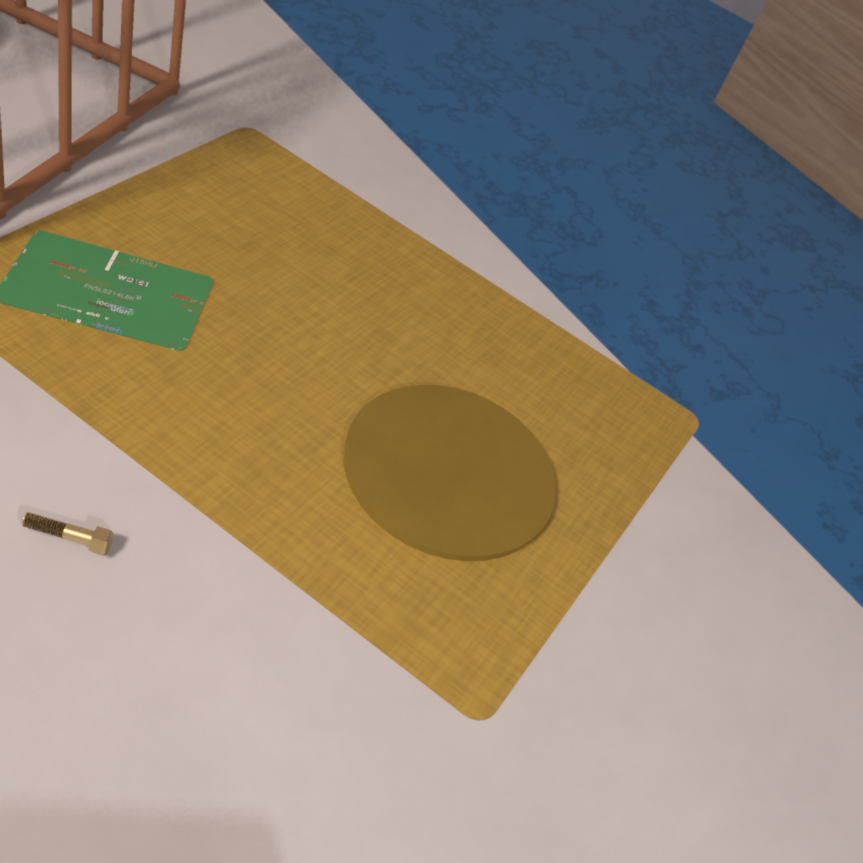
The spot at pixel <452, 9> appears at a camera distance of 2546 millimeters.
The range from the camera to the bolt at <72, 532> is 362 millimeters.
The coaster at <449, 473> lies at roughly 434 millimeters from the camera.
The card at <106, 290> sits 456 millimeters from the camera.
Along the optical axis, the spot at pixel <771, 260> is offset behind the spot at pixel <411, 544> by 1736 millimeters.
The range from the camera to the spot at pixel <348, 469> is 420 millimeters.
